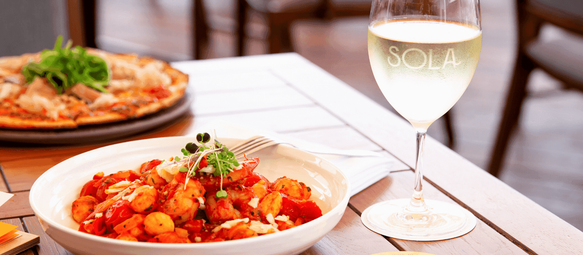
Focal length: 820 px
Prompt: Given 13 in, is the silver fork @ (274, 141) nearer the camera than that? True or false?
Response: false

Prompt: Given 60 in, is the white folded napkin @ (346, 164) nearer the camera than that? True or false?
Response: true

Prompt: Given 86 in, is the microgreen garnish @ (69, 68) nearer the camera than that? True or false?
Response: true

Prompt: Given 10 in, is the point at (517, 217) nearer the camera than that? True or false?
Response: false

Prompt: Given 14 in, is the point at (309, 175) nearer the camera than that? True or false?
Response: false

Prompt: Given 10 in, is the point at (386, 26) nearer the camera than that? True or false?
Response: false

